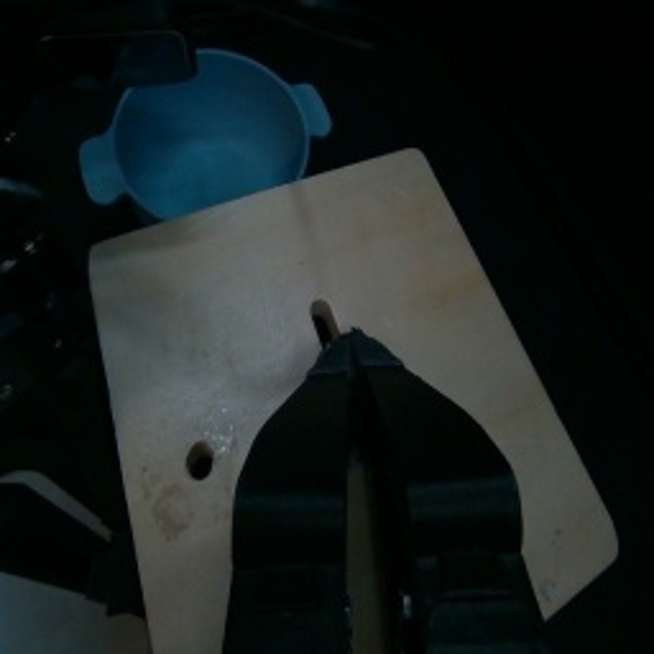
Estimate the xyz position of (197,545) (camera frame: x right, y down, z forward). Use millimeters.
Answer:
(-37, 46, 111)

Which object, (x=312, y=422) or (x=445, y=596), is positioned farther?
(x=312, y=422)

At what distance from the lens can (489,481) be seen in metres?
0.072

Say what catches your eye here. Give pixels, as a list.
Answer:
- blue bowl (205,141)

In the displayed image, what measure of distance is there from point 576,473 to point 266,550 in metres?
0.122

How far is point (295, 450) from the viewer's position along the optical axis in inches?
3.22

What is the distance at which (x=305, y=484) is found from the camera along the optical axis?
0.073m

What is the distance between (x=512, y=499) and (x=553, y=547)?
0.078m

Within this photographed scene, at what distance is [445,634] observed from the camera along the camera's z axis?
6.3 cm

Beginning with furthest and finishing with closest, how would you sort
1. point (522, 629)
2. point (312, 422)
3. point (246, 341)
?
1. point (246, 341)
2. point (312, 422)
3. point (522, 629)

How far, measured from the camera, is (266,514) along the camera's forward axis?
7.0 centimetres

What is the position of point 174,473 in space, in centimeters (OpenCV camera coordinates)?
(-4.5, 3.3, 11.7)

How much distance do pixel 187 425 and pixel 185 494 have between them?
0.61 inches

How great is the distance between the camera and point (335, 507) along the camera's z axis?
0.231 ft

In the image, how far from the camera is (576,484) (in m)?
0.140

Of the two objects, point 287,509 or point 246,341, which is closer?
point 287,509

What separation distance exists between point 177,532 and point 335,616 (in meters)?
0.065

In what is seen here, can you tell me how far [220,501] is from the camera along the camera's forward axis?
0.117 m
